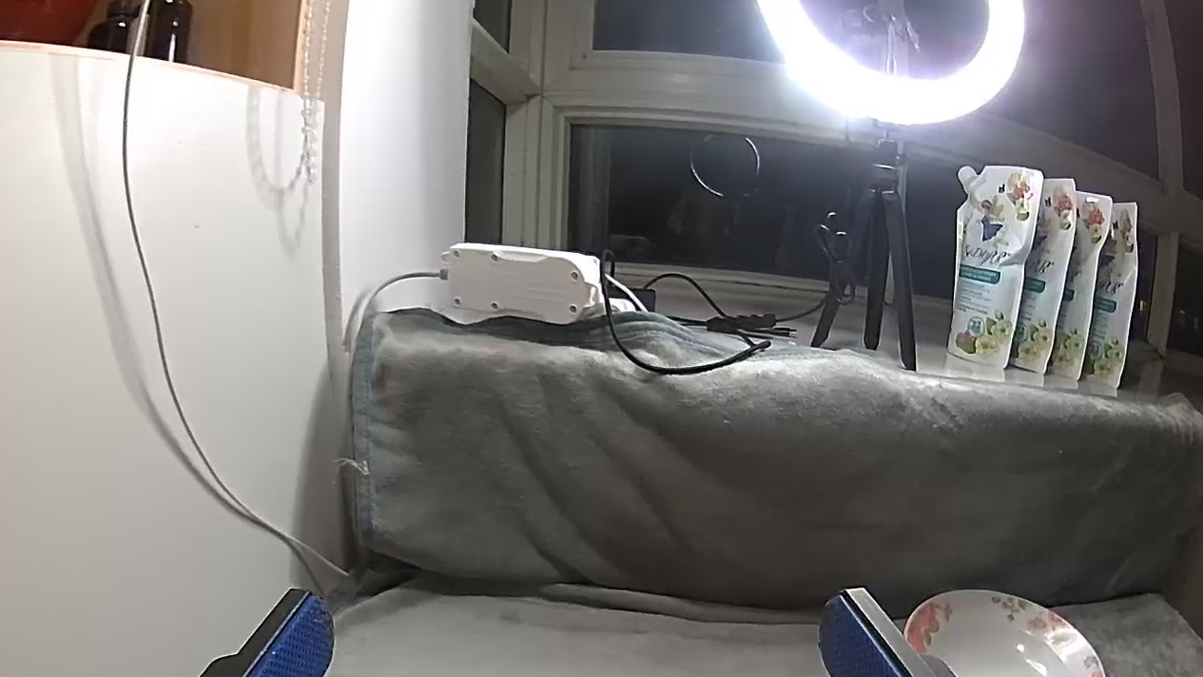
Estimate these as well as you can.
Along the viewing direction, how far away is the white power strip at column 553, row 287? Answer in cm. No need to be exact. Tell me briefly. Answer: About 42cm.
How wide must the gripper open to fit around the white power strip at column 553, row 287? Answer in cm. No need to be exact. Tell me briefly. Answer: 5cm or so.
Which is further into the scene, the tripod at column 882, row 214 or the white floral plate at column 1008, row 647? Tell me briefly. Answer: Probably the tripod.
